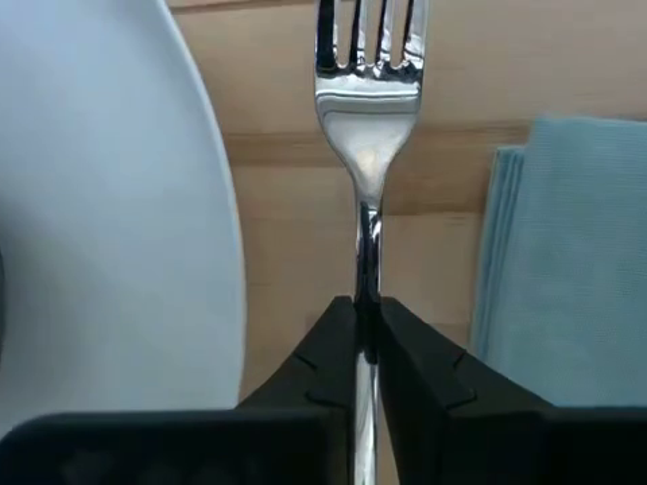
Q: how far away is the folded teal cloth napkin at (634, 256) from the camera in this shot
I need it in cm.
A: 10 centimetres
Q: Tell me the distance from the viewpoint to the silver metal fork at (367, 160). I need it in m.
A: 0.10 metres
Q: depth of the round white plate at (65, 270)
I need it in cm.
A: 15 centimetres
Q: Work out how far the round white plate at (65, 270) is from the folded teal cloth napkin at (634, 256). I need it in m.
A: 0.17 metres
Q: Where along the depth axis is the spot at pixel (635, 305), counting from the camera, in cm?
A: 10 centimetres
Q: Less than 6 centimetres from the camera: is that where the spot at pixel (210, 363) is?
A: No
